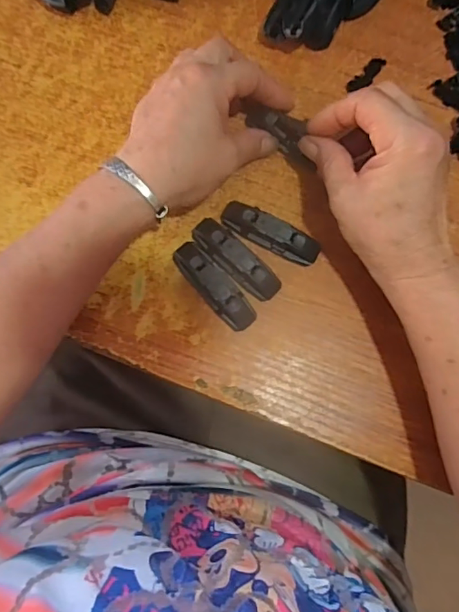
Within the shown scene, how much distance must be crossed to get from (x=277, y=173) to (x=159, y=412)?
23.2 centimetres

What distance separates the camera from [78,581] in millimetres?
223

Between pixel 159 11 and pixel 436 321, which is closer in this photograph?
pixel 436 321

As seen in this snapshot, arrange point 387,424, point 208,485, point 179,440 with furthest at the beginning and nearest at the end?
1. point 179,440
2. point 208,485
3. point 387,424

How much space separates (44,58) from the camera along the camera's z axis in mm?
369

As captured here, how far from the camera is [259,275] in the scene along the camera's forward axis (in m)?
0.34

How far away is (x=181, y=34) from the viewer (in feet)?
1.23

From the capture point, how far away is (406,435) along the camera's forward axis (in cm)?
35.1

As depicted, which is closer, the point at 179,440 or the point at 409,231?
the point at 409,231

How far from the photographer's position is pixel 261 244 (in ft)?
1.16

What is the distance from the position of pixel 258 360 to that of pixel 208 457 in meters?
0.12

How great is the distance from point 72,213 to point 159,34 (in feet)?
0.62

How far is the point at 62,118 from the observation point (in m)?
0.36

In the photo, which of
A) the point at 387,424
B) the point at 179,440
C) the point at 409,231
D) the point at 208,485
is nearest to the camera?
the point at 409,231

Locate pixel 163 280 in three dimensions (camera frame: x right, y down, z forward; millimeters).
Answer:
(-48, -19, 355)

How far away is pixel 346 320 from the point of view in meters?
0.36

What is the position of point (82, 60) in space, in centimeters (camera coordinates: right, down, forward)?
(-11.4, -18.9, 37.0)

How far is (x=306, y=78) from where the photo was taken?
0.38 m

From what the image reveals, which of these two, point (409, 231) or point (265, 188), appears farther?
point (265, 188)

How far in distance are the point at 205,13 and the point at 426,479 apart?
1.248ft

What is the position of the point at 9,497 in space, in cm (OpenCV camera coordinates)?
(-17.5, 15.1, 39.2)

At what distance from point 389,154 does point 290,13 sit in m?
0.16

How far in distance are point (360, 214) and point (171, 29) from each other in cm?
21.9
